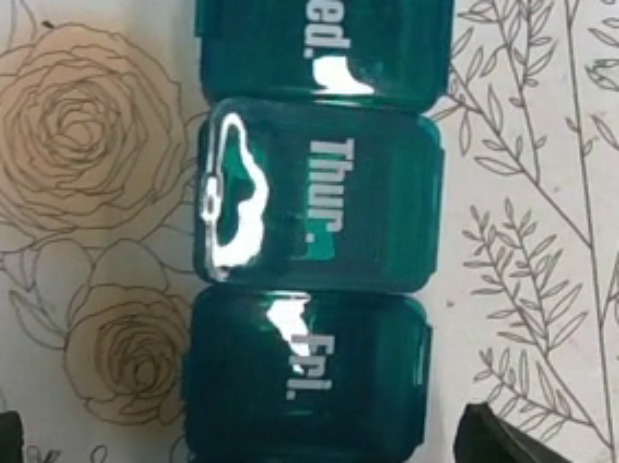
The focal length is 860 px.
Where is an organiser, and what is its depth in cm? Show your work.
Position in the image: (318, 193)
Opposite edges: (200, 189), (438, 206)
Size in the image = √((438 - 200)² + (206 - 189)²) = 239 px
Actual size ≈ 3.8 cm
Distance = focal length · actual size / size in the image = 860 · 3.8 / 239 = 13.7 cm
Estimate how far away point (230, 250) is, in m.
0.133
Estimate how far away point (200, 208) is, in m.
0.132
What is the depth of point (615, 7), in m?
0.160
